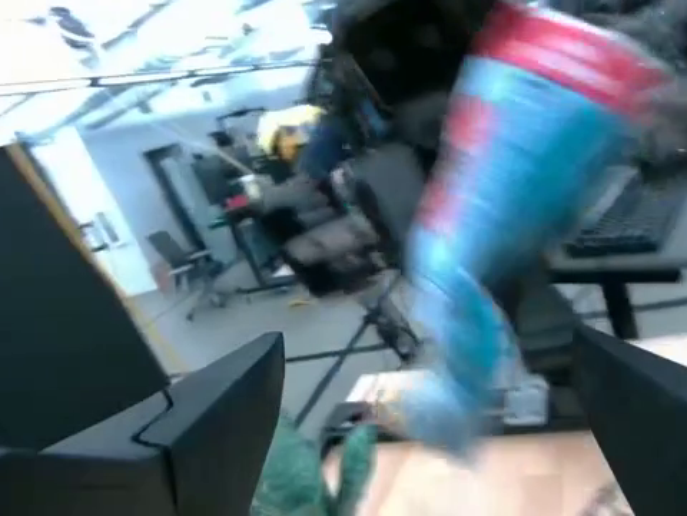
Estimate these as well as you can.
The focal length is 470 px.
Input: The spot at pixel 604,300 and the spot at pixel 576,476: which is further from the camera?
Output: The spot at pixel 604,300 is further away.
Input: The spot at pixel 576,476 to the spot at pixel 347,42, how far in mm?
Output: They're about 520 mm apart.
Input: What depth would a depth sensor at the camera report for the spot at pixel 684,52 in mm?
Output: The depth is 141 mm.
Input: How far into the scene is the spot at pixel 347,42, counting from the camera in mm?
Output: 178 mm or so.
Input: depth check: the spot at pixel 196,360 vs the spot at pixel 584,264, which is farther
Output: The spot at pixel 196,360 is farther.
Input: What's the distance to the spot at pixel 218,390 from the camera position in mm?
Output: I'd estimate 77 mm.
